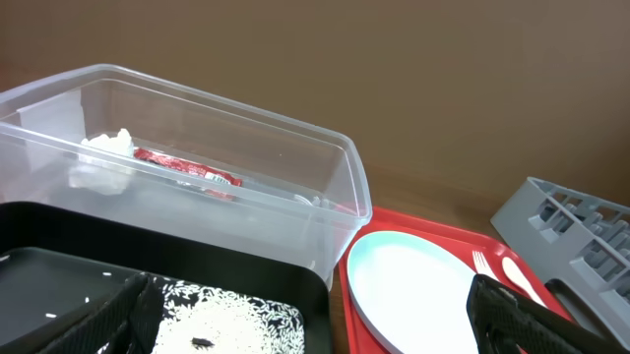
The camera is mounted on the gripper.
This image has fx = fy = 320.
forward gap from the fingertips along the gripper's axis to the fork:
26.7cm
lateral correction for the white tissue @ 96,175:
left
end effector approach offset of the white tissue @ 96,175:
14.5cm
the plate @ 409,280 sideways correction:
right 10.8cm
the fork lateral side relative to the gripper:
right
end effector advance needed to reach the plate:
20.7cm
